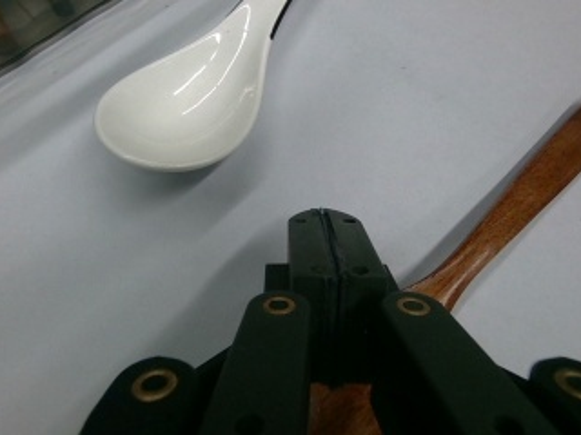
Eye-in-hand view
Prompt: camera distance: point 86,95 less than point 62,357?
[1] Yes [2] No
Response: 2

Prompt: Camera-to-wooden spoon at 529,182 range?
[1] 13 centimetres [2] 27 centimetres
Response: 1

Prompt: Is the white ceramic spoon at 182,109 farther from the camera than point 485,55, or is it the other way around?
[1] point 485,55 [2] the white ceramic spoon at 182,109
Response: 1

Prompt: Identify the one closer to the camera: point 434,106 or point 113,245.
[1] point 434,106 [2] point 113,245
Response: 2

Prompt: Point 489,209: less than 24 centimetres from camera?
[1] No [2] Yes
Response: 2

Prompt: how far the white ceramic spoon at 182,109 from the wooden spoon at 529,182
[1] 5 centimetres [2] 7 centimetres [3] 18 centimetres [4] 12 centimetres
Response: 4

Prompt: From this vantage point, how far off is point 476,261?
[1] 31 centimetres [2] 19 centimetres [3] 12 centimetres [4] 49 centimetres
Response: 3

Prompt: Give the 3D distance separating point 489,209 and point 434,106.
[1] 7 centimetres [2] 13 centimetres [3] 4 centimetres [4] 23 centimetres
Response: 3

